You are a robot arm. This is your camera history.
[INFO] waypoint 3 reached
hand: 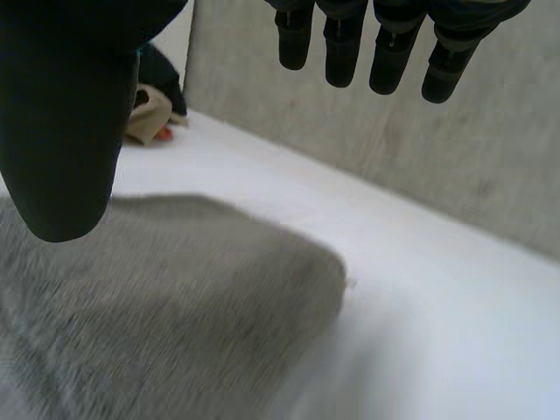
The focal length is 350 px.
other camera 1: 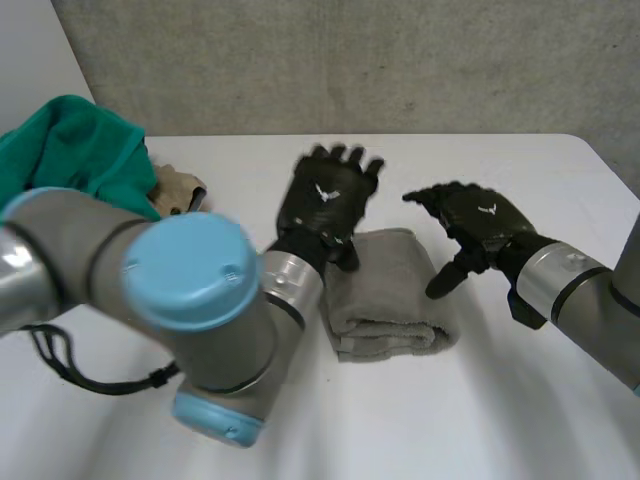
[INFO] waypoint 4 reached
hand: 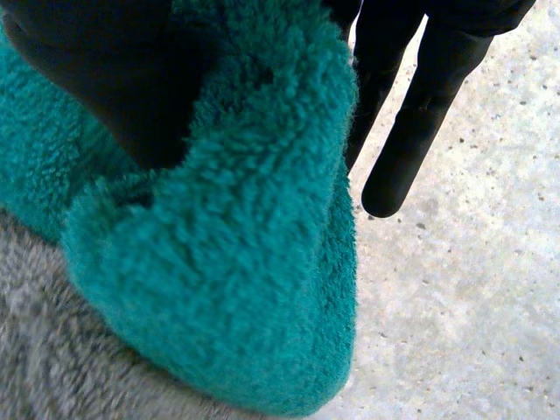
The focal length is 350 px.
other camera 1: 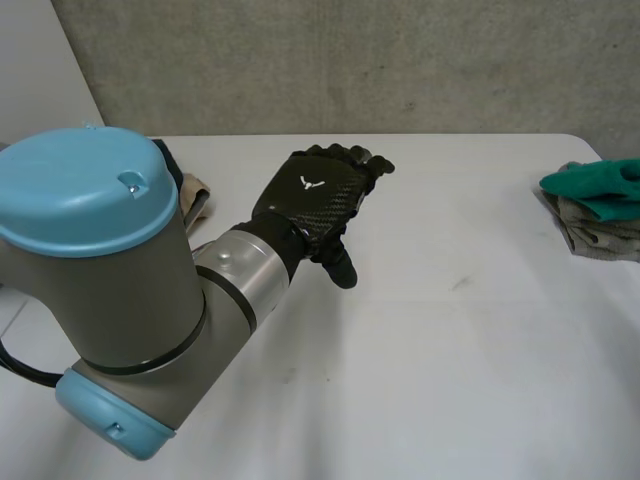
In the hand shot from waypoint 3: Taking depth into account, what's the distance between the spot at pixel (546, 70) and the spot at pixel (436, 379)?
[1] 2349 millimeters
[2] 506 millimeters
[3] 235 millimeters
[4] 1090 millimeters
[2]
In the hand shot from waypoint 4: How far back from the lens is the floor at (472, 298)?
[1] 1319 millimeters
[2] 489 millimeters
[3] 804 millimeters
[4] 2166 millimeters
[2]
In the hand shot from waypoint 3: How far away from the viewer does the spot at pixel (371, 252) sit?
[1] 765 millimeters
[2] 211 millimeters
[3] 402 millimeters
[3]
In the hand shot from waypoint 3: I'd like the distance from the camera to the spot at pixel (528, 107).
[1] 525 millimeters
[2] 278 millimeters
[1]
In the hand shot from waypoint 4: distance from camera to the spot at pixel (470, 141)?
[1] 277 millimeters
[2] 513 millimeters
[2]
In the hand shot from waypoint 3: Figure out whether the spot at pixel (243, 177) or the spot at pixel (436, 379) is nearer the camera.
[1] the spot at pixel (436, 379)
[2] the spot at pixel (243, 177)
[1]
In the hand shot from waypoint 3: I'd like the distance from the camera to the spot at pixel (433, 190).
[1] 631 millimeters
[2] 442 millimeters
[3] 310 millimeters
[1]
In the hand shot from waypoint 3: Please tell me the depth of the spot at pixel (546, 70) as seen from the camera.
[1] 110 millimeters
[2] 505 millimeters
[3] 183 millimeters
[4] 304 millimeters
[2]
